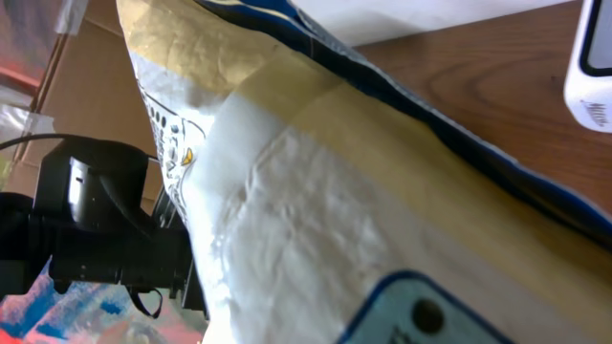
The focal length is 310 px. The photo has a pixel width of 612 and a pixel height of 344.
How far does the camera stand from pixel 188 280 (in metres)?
0.269

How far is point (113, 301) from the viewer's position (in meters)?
0.941

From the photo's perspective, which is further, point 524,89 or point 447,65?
point 447,65

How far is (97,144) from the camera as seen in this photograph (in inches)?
10.10

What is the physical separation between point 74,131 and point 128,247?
66.7cm

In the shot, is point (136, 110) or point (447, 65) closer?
point (447, 65)

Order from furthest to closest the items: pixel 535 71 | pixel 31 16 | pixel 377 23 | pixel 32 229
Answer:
pixel 31 16 > pixel 377 23 > pixel 535 71 > pixel 32 229

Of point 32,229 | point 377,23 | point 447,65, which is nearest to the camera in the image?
point 32,229

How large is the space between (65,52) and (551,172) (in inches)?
38.09

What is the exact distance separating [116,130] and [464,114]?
0.802 metres

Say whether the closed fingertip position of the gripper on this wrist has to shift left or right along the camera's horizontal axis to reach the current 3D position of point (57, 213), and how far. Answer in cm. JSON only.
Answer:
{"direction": "left", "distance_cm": 19.4}

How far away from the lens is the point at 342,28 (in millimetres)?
717

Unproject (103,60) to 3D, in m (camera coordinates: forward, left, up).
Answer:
(0.768, 0.499, 0.275)

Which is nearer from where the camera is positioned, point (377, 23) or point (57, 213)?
point (57, 213)

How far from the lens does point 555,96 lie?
0.325 meters

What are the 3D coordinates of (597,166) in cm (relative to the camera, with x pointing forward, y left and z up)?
(27.3, -26.1, 0.4)

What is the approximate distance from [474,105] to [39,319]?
119.4cm

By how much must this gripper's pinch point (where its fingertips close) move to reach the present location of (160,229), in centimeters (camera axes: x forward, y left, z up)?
(19.2, 13.3, -2.0)

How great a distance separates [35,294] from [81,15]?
2.508 ft

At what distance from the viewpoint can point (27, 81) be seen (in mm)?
721

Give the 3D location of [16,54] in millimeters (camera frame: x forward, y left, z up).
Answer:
(708, 659, 267)

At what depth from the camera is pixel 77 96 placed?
2.489ft

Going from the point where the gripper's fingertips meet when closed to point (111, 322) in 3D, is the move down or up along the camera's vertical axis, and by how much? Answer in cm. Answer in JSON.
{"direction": "down", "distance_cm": 43.4}

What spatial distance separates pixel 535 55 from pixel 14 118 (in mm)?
1017

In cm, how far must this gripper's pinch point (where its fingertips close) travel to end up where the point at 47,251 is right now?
26.7

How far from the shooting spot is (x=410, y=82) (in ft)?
1.769

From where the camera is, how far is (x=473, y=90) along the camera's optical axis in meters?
0.419
